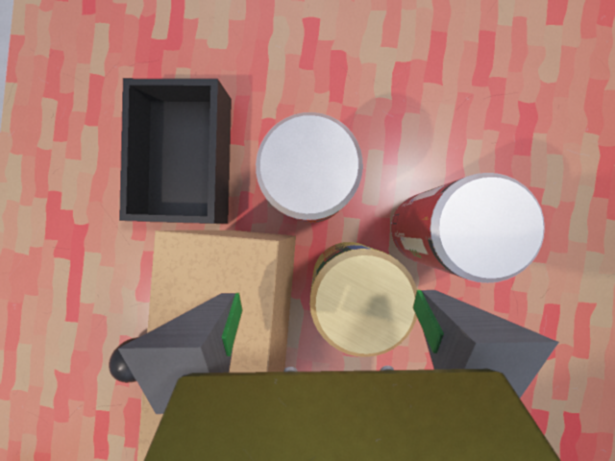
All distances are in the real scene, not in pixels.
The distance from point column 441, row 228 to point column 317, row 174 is 8.9 cm.
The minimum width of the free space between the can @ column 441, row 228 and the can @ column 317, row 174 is 5.3 cm.
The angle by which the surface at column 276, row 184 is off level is 0 degrees.
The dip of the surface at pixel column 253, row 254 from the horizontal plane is 0 degrees.
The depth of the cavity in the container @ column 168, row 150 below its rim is 3.3 cm.
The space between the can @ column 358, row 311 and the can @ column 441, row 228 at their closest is 2.2 cm.
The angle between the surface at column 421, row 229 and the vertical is 0 degrees.
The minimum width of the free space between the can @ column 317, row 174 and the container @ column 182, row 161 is 5.5 cm.
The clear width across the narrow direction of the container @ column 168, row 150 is 8.0 cm.
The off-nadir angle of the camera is 3 degrees.
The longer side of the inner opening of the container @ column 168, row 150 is 12.4 cm.
